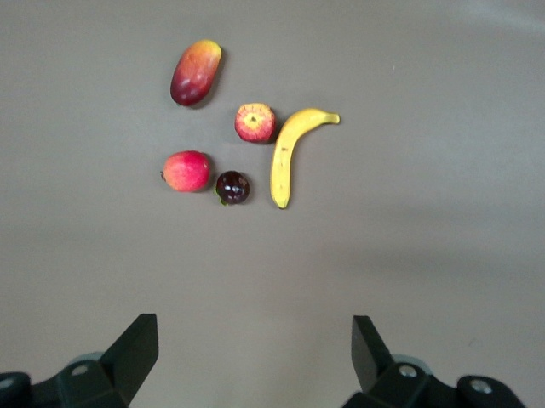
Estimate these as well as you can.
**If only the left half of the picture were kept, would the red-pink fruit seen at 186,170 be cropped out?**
no

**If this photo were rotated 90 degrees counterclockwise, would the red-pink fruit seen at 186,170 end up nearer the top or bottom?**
bottom

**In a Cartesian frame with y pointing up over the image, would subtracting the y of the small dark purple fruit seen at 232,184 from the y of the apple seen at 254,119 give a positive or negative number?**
positive

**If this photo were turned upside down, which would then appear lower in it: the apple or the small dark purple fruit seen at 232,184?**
the apple

